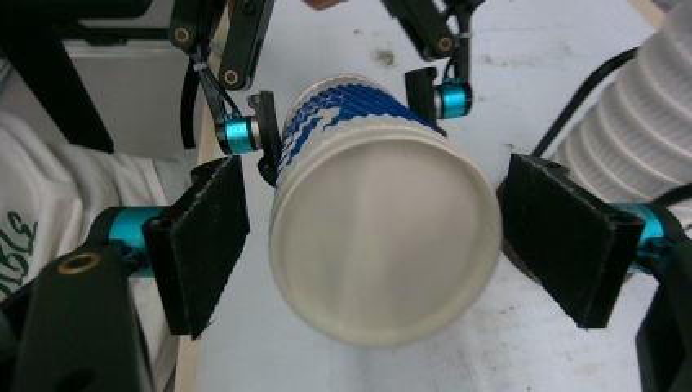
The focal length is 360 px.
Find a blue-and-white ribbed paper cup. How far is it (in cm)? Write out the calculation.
Position in the image: (385, 231)
Edges: (297, 311), (438, 134)
Apparent span = sqrt((438 - 297)^2 + (311 - 134)^2) = 226 px
Physical span: about 5.8 cm
Distance from the camera = focal length * physical span / apparent span = 360 * 5.8 / 226 = 9.2 cm
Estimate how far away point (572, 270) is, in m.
0.076
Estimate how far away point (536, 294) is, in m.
0.245
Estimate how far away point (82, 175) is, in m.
0.305
